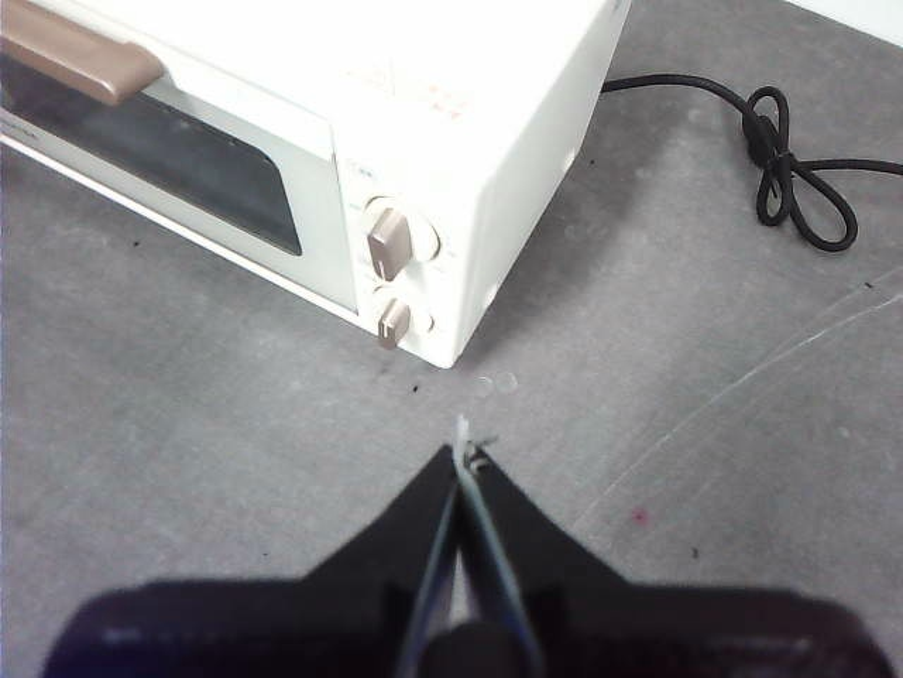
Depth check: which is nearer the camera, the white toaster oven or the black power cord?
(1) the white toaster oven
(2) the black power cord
(1)

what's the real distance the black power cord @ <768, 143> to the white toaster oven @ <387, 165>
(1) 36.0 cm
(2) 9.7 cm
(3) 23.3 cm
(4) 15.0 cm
(1)

